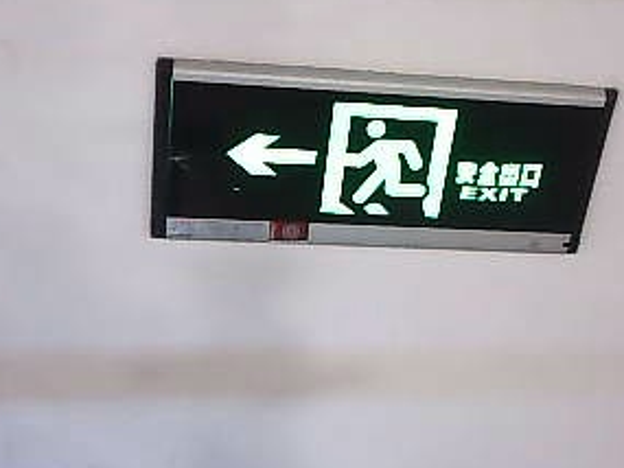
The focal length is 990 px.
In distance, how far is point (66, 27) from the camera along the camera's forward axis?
746 millimetres

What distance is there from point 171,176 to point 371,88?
0.583 feet

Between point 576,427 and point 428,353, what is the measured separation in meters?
0.20

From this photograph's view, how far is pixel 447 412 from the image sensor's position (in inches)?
39.37

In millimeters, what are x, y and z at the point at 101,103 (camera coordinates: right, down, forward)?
(-164, -102, 783)

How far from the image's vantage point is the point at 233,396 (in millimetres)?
963

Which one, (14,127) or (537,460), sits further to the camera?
(537,460)

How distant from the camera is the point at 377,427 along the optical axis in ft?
3.29

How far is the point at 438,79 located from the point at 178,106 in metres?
0.21

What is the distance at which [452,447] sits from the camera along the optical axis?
102.6 centimetres

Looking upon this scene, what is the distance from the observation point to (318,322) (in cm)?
92.1

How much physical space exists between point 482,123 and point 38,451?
52.2cm

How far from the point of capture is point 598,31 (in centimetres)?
78.3

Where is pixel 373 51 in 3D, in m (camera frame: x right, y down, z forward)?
(0.048, -0.145, 0.777)

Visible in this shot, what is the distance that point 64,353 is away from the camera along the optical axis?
0.92 m

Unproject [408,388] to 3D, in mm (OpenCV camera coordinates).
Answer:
(94, 149, 977)

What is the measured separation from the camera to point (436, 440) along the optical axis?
102.0cm

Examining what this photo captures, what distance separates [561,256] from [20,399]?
510 millimetres

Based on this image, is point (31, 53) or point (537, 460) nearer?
point (31, 53)

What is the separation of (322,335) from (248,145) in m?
0.22

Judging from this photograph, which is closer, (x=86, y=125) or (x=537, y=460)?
(x=86, y=125)
